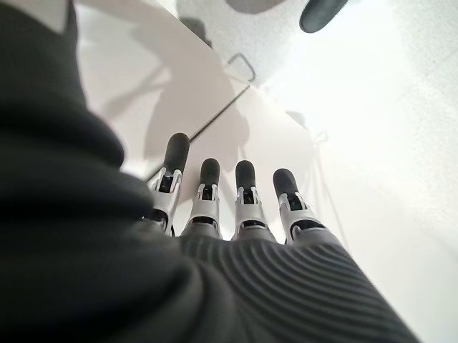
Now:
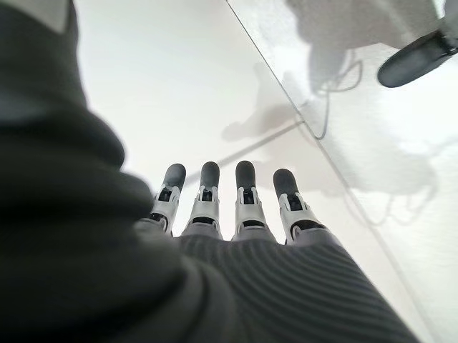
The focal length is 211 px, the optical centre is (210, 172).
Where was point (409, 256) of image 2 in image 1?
[373, 172]
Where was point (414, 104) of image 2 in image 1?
[335, 40]
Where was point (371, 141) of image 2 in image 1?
[310, 85]
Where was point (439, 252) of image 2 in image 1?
[394, 158]
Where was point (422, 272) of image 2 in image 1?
[387, 180]
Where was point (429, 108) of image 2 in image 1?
[348, 39]
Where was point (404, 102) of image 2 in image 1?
[326, 41]
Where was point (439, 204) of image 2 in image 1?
[380, 119]
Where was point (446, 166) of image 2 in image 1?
[376, 84]
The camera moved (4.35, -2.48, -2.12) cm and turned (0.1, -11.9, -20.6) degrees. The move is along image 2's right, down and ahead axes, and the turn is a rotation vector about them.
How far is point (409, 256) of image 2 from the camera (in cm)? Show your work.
Same point in image 1: (373, 172)
Lens distortion: too large to triangulate
Depth: about 46.9 cm
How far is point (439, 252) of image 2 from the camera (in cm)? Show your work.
Same point in image 1: (394, 158)
Lens distortion: too large to triangulate
Depth: about 43.5 cm
